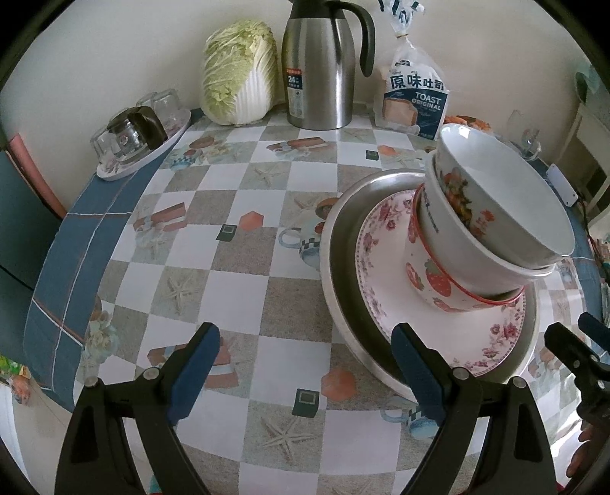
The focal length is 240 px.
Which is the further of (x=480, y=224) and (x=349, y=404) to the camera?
(x=349, y=404)

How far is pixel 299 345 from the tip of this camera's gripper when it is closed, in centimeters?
8.0

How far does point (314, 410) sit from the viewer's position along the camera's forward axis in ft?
0.556

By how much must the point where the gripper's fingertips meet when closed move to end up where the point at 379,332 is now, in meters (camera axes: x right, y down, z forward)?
(0.050, 0.012, 0.014)

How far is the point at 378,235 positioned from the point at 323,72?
0.947ft

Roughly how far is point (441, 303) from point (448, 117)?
1.415 feet

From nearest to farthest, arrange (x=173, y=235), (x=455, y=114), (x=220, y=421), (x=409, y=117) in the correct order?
(x=220, y=421) < (x=173, y=235) < (x=409, y=117) < (x=455, y=114)

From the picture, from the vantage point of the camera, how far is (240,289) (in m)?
0.229

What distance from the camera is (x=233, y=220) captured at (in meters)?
0.272

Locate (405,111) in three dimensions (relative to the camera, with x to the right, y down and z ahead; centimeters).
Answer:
(17.9, -26.5, 32.3)

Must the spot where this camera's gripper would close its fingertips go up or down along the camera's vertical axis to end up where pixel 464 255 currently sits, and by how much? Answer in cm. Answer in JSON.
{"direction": "up", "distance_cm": 3.8}

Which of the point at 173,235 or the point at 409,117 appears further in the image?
the point at 409,117

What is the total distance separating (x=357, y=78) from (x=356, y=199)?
1.307 ft

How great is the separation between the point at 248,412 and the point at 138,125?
1.666 ft

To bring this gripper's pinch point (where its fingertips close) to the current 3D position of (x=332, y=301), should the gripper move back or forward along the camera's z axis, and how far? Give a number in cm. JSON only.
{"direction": "forward", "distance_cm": 2.3}

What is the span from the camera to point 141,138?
1.120 ft

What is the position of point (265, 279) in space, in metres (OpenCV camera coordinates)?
(-0.038, 0.018, 0.233)

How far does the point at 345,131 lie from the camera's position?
36.6 cm

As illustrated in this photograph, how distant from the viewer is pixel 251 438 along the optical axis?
157 mm

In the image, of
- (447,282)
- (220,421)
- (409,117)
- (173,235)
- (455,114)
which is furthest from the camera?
(455,114)

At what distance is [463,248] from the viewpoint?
0.328ft

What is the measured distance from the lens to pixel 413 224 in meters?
0.140

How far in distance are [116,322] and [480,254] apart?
1.130ft

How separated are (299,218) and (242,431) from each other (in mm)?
231

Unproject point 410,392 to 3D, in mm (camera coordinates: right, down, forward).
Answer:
(67, 82, 120)

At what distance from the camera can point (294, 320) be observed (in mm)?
211

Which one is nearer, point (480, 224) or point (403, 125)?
point (480, 224)
